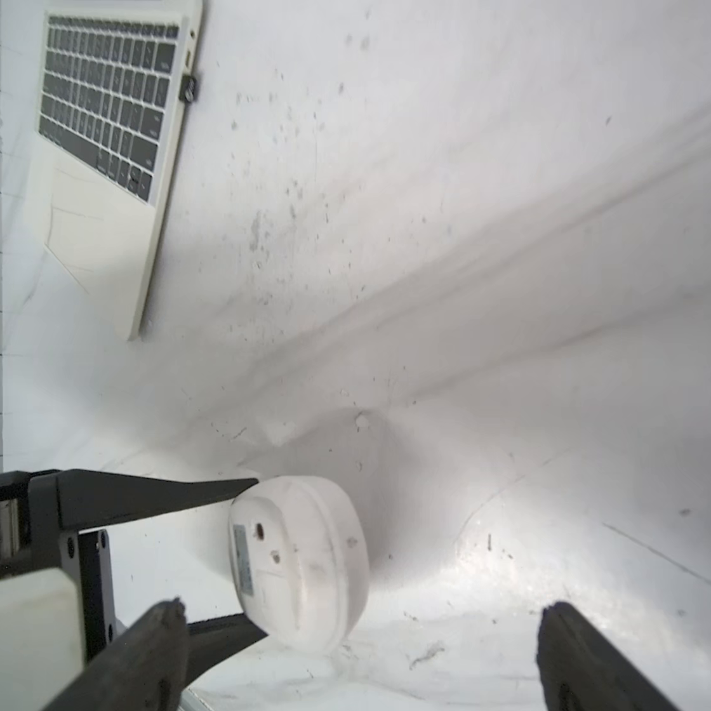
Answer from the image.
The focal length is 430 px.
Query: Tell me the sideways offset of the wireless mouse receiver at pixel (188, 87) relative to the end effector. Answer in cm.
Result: Left by 11.2 centimetres
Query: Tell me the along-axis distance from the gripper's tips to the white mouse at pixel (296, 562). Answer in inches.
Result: About 1.6 inches
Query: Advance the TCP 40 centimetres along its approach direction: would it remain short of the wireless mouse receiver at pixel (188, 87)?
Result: No
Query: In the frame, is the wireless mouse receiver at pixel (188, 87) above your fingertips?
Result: Yes
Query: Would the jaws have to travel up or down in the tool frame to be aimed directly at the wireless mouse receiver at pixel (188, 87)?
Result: Up
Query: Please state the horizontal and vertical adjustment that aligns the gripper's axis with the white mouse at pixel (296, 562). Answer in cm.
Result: Left by 2.3 centimetres / down by 2.6 centimetres
